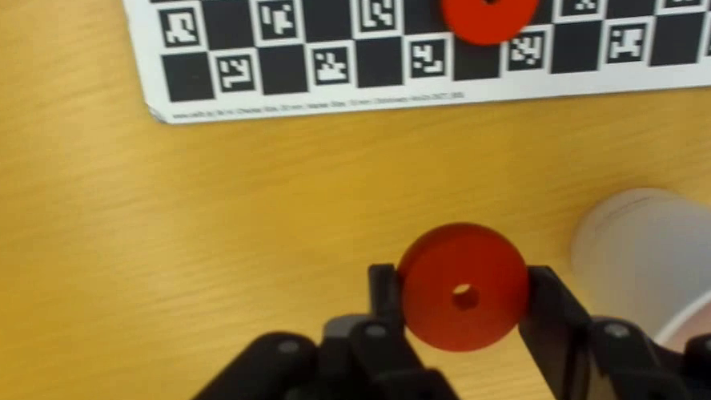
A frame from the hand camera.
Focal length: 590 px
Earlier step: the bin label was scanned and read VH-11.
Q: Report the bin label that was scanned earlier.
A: VH-11
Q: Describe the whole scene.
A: A black gripper holds a round red piece with a small hole in its center above a light wooden surface. A black-and-white patterned marker board lies along the top with another red round piece on it. A whitish cup-like container is at the right edge.
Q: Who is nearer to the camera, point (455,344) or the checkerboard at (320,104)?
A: point (455,344)
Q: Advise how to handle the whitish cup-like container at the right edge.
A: Grip it gently around its sides so it isn't squashed or knocked away.
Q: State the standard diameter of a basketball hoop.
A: 18 inches (about 46 cm)
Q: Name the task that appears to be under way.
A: Picking up or placing a red disc
